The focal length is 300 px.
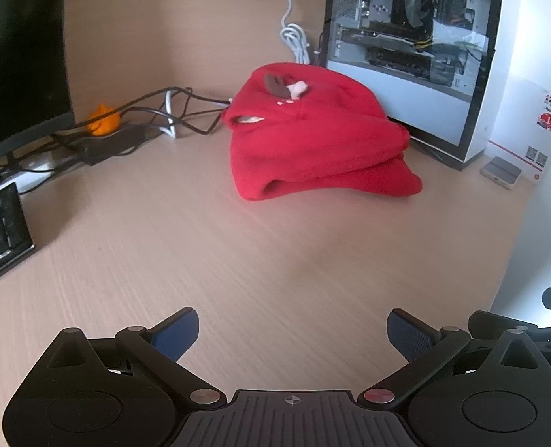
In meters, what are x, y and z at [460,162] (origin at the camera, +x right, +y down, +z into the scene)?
(0.303, -0.106, 0.419)

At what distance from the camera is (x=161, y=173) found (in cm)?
35.7

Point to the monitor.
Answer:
(17,69)

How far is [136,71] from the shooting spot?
41.1cm

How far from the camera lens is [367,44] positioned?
475 mm

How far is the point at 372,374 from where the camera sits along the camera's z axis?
6.48 inches

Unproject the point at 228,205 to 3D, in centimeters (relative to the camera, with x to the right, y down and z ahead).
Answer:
(-4.8, -1.9, 30.4)

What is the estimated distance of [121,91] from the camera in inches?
16.23

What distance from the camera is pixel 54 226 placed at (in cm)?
26.3

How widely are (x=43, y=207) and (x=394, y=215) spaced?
42.1 centimetres

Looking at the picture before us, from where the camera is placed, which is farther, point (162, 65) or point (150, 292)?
point (162, 65)

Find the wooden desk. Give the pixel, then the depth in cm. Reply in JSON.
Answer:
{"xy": [251, 263], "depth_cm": 24.0}

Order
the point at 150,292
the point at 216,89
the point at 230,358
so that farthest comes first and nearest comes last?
the point at 216,89
the point at 150,292
the point at 230,358

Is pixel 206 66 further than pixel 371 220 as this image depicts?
Yes

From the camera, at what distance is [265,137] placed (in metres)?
0.320

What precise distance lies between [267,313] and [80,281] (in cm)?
16.0

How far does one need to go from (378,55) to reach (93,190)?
20.30 inches

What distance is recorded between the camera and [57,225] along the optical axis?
0.266m

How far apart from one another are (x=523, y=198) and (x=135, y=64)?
69.8cm

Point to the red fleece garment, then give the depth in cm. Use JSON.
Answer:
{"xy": [314, 136], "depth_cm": 30.4}
